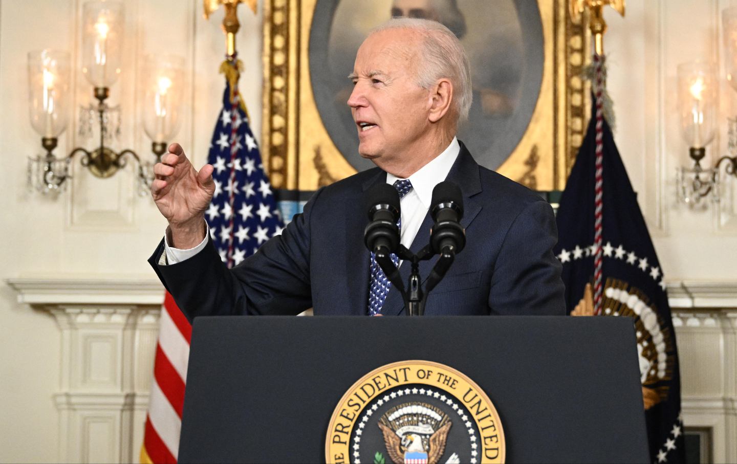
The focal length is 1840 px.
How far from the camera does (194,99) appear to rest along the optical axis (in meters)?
9.58

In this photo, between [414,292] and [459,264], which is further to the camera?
[459,264]

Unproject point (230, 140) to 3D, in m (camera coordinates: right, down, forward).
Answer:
(-0.70, -0.46, 9.30)

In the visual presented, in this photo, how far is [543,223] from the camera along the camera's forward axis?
4.24 m

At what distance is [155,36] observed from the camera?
9.62 meters

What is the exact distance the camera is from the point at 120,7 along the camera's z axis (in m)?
9.23

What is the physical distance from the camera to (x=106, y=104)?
923cm

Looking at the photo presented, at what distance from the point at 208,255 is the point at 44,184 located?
552 cm

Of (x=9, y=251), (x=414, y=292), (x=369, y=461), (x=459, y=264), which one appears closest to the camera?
(x=369, y=461)

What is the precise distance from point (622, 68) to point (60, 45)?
293 centimetres

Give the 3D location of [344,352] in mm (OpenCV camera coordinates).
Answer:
(-34, 166, 2537)

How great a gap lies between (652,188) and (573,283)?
0.89 meters

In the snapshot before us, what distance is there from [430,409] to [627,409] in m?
0.29

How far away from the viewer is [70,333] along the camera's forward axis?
947 cm

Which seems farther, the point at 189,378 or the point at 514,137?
the point at 514,137

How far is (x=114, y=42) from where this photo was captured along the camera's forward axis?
9117 mm

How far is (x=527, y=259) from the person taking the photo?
4.10 metres

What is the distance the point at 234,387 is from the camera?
255cm

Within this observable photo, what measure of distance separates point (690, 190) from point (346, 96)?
73.3 inches

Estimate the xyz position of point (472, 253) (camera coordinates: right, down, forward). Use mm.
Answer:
(233, 49, 4125)

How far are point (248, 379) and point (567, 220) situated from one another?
6.65m

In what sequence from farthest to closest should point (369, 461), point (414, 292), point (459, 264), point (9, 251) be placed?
point (9, 251), point (459, 264), point (414, 292), point (369, 461)

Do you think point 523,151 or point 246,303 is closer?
point 246,303
